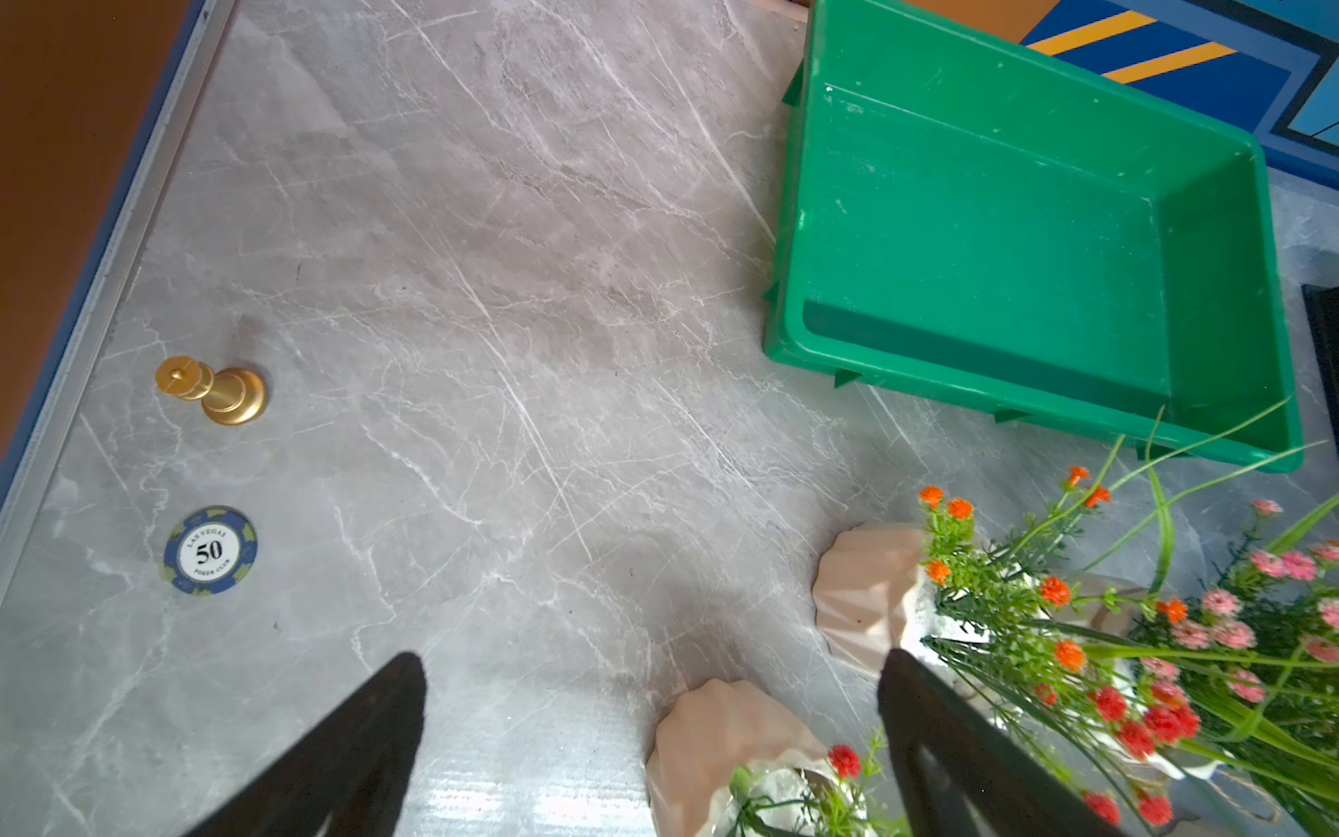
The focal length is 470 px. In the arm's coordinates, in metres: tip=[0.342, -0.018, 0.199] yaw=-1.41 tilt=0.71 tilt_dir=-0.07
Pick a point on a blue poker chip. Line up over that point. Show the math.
Blue poker chip: pixel (211, 545)
Where the gripper would land: (593, 578)
Error right in the image ≈ -0.194 m
Error up in the image ≈ 0.019 m
Image right, in the arm's axes = (cos(yaw), sin(yaw)) = (cos(-1.41), sin(-1.41)) = (0.160, -0.987)
Image up, in the arm's axes = (-sin(yaw), cos(yaw)) = (0.987, 0.160)
Move = error right × image right + error up × image up = -0.194 × (0.160, -0.987) + 0.019 × (0.987, 0.160) = (-0.012, 0.195) m
Goal = tip + move = (0.342, -0.018) + (-0.012, 0.195) = (0.330, 0.177) m
Distance to move = √((-0.012)² + 0.195²) = 0.195 m
Lined up before moving (within 0.02 m)? 0.195 ≥ 0.02, so no
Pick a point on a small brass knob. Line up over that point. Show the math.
Small brass knob: pixel (230, 390)
Where the gripper would land: (593, 578)
Error right in the image ≈ -0.187 m
Error up in the image ≈ 0.091 m
Image right, in the arm's axes = (cos(yaw), sin(yaw)) = (cos(-1.41), sin(-1.41)) = (0.160, -0.987)
Image up, in the arm's axes = (-sin(yaw), cos(yaw)) = (0.987, 0.160)
Move = error right × image right + error up × image up = -0.187 × (0.160, -0.987) + 0.091 × (0.987, 0.160) = (0.060, 0.199) m
Goal = tip + move = (0.342, -0.018) + (0.060, 0.199) = (0.402, 0.181) m
Distance to move = √(0.060² + 0.199²) = 0.208 m
Lined up before moving (within 0.02 m)? 0.208 ≥ 0.02, so no
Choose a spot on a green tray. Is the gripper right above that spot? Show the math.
Green tray: pixel (1025, 242)
Where the gripper would land: (593, 578)
Error right in the image ≈ 0.337 m
Error up in the image ≈ 0.235 m
Image right, in the arm's axes = (cos(yaw), sin(yaw)) = (cos(-1.41), sin(-1.41)) = (0.160, -0.987)
Image up, in the arm's axes = (-sin(yaw), cos(yaw)) = (0.987, 0.160)
Move = error right × image right + error up × image up = 0.337 × (0.160, -0.987) + 0.235 × (0.987, 0.160) = (0.286, -0.295) m
Goal = tip + move = (0.342, -0.018) + (0.286, -0.295) = (0.628, -0.313) m
Distance to move = √(0.286² + (-0.295)²) = 0.411 m
Lined up (within 0.02 m)? 0.411 ≥ 0.02, so no
